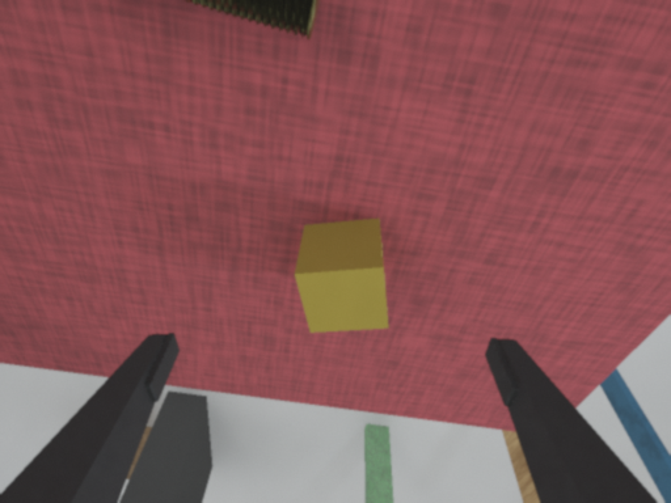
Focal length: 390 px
Prompt: Please report the distance between the lens and the block at pixel (342, 277). Report lengths in centimeters. Format: JSON
Response: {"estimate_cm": 20.6}

Prompt: Please report the distance between the lens and the point at (121, 317). Report lengths in centimeters. Format: JSON
Response: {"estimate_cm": 30.6}

Prompt: Please report the distance between the lens and the point at (257, 294). Report lengths in centimeters. Format: JSON
Response: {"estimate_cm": 28.2}

Prompt: Please report the distance between the lens and the point at (591, 111). Report lengths in centimeters. Format: JSON
Response: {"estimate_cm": 19.3}

Prompt: Please report the distance between the lens and the point at (295, 425). Report lengths in centimeters. Format: JSON
Response: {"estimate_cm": 213.4}

Prompt: Please report the distance between the lens and the point at (77, 88). Report lengths in centimeters. Format: JSON
Response: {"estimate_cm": 19.9}

Prompt: What's the z-distance of the point at (404, 147) from the camera in centimeters? Format: JSON
Response: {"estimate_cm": 20.9}

Prompt: Report the depth value at the point at (194, 494). Report lengths in centimeters. Format: JSON
Response: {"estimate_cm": 207.1}

